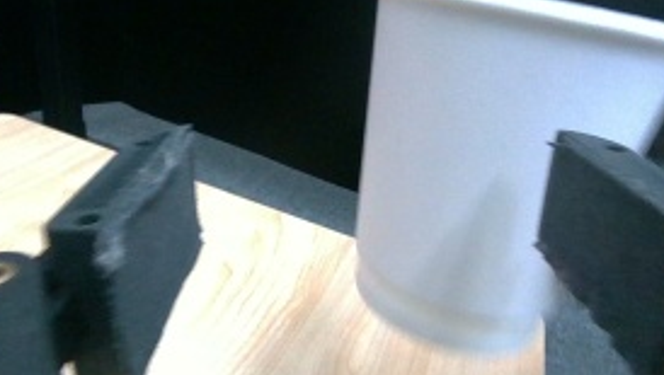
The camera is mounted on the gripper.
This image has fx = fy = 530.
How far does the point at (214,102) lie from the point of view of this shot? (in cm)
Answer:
About 123.5 centimetres from the camera.
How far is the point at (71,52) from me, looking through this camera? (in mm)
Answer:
Roughly 1255 millimetres.
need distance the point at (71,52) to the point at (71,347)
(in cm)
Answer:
137.7 centimetres or so.
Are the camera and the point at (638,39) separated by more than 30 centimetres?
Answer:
nope
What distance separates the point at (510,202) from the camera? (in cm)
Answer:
I'd estimate 14.8 centimetres.
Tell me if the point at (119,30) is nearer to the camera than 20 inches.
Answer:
nope
